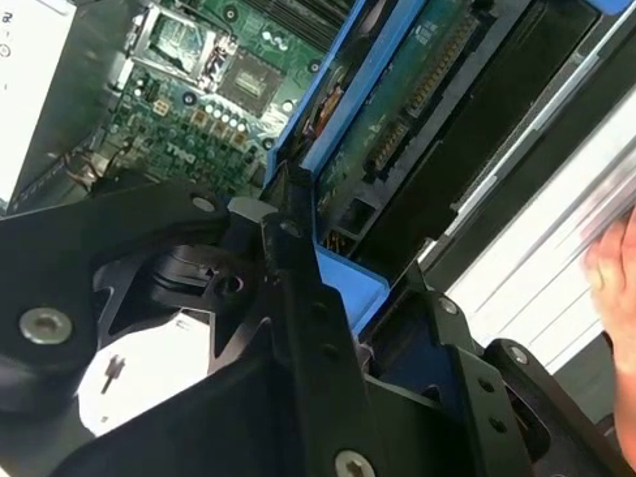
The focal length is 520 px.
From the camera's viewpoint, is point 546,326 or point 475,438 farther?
point 546,326

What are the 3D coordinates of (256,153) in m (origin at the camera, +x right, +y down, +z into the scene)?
(-0.054, -0.074, 0.446)

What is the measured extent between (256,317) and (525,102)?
7.6 cm

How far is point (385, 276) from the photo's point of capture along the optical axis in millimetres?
134

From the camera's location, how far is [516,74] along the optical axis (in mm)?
113

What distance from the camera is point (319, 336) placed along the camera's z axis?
3.37 inches

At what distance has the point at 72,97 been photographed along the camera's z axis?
12.90 inches

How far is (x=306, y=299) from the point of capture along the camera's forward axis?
0.093 meters

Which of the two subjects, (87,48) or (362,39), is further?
(87,48)

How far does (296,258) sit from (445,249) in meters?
0.221

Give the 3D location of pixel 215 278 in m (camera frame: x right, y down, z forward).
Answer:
(-0.022, 0.009, 0.111)

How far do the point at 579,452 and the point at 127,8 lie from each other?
363mm

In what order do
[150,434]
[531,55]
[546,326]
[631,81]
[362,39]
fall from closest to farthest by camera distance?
[150,434]
[531,55]
[362,39]
[631,81]
[546,326]

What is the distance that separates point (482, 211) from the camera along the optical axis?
0.298 m

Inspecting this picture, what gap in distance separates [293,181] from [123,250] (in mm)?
66

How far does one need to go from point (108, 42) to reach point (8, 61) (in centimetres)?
8.9

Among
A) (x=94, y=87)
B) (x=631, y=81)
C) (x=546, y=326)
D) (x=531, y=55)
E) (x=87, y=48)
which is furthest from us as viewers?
(x=546, y=326)

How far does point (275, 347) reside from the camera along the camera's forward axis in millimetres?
85

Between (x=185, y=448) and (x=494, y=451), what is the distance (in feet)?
0.157

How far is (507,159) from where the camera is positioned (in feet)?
0.948

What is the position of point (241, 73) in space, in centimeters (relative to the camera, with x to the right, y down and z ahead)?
(-6.1, -13.1, 41.1)

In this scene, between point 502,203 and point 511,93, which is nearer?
point 511,93

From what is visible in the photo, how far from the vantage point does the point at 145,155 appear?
0.446m
